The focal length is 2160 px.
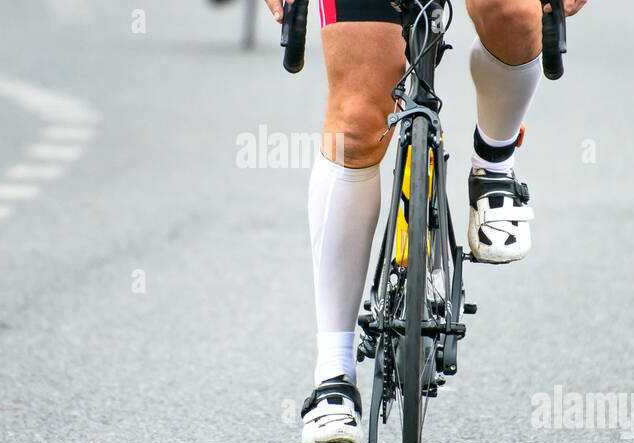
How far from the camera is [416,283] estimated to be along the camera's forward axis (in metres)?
4.40

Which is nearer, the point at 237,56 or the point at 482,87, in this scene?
the point at 482,87

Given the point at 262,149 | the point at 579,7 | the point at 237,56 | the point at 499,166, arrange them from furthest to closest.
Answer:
the point at 237,56 > the point at 262,149 > the point at 499,166 > the point at 579,7

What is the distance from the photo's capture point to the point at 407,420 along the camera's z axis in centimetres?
430

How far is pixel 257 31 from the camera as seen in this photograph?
46.3 ft

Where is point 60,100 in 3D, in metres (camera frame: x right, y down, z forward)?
(-1.33, -0.63, 11.22)

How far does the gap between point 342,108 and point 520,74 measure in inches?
18.9

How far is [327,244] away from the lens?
485 cm

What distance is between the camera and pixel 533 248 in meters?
7.93

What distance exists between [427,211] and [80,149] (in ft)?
18.3

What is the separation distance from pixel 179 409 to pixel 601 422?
1.09 metres

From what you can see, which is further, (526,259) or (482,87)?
(526,259)

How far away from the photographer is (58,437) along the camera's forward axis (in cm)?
539

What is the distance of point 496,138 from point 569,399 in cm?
96

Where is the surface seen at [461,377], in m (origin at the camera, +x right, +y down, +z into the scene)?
(0.40, 0.43, 6.01)

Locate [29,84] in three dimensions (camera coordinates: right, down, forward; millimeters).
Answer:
(-1562, -744, 11716)

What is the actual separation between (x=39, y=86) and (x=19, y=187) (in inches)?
108

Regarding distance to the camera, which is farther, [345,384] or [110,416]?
[110,416]

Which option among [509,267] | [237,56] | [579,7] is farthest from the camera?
[237,56]

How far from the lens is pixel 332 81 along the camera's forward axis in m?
4.74

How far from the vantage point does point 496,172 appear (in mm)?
5153

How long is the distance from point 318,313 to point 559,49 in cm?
89

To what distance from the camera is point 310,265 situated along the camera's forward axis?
764cm
